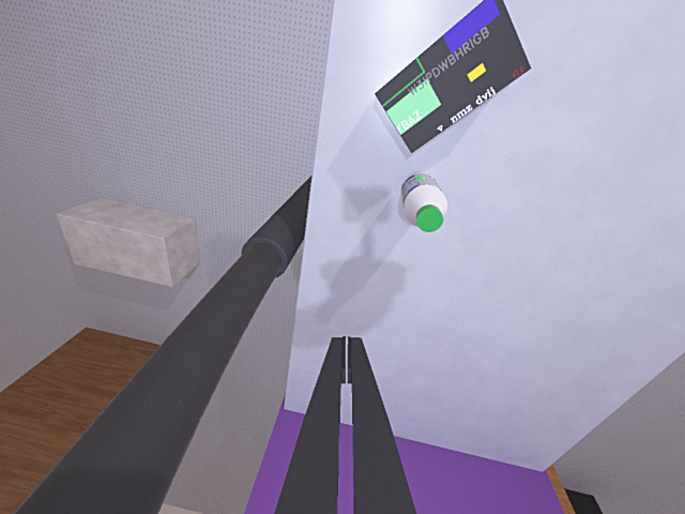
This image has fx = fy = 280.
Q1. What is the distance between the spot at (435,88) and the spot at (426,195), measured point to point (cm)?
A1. 12.1

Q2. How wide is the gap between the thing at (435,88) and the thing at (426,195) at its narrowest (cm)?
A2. 3.8

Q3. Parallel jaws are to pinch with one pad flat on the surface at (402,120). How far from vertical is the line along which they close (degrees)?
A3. 0

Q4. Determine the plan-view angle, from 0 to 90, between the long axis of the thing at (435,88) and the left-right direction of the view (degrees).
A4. 38

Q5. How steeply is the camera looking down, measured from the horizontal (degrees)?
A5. 60

